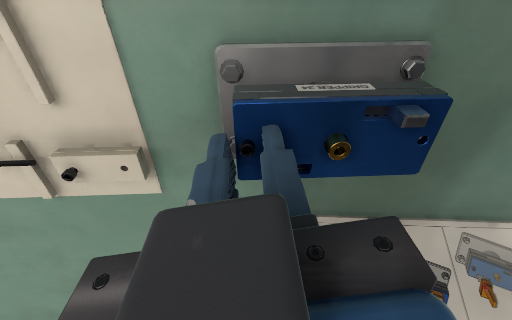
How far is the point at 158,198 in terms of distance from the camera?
267 mm

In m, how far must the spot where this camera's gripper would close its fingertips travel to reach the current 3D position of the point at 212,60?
0.078

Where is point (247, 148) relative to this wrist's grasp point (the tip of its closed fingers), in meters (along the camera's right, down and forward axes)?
(0.000, 0.001, -0.001)

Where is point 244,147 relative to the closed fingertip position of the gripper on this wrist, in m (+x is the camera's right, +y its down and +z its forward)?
(-0.002, 0.000, -0.005)

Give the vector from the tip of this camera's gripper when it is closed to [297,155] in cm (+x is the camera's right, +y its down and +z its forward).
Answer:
(3.3, 0.5, 0.8)

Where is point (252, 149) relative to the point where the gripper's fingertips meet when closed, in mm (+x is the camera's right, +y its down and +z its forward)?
(3, 1, -4)

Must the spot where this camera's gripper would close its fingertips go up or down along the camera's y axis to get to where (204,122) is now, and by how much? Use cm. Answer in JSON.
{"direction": "up", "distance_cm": 2.5}

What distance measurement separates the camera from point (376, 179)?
10.36 inches

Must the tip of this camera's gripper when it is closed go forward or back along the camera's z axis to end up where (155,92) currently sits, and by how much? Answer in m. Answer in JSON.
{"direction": "forward", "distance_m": 0.040}

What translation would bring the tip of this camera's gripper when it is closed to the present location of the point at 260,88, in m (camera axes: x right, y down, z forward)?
(0.008, -0.039, 0.002)

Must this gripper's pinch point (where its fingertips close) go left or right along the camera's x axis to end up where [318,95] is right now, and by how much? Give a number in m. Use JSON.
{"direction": "right", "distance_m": 0.043}

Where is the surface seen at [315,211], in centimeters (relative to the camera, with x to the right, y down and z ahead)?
(7.0, 6.1, 28.9)

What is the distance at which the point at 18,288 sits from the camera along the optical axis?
36.4 cm

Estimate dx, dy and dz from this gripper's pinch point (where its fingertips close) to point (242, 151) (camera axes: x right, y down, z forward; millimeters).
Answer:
(-3, 3, -3)

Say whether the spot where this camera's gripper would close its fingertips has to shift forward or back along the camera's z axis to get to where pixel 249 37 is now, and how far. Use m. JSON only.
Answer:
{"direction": "forward", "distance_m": 0.019}

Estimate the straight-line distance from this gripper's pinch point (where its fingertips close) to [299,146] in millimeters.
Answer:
34

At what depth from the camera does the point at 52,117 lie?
0.205 m
